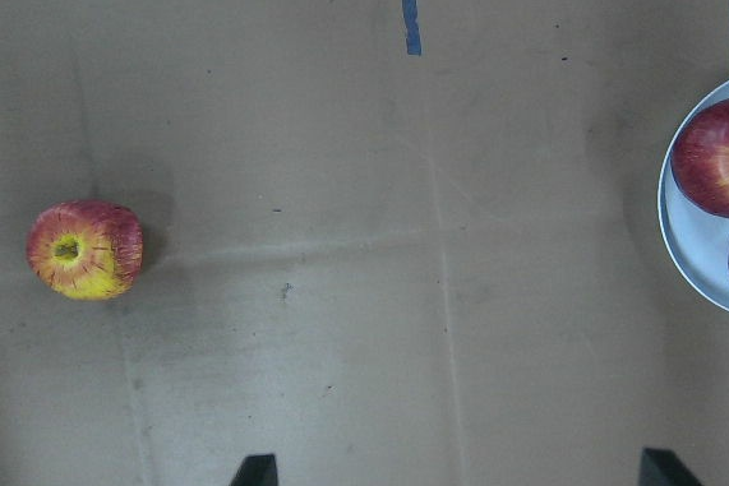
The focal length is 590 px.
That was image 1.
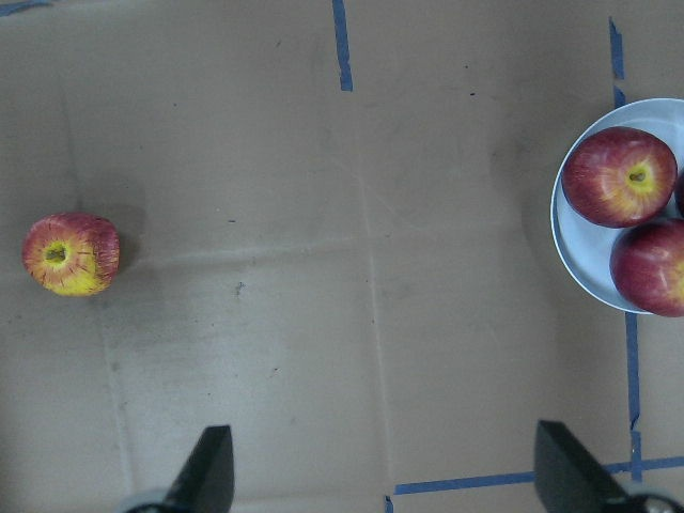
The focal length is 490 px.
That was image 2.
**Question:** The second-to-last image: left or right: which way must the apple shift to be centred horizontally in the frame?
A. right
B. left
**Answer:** A

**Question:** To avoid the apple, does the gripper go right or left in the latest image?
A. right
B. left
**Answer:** A

